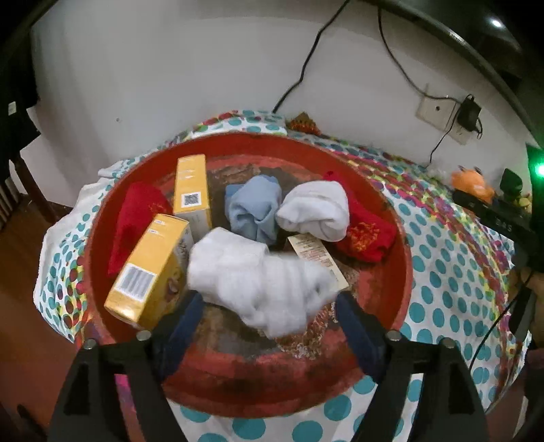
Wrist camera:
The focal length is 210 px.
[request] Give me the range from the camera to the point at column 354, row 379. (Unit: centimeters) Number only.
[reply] 10.1
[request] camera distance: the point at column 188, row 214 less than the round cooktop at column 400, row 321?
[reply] round cooktop not visible
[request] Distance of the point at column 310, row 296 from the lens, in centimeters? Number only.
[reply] 12.7
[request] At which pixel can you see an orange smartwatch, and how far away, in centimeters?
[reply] orange smartwatch not found
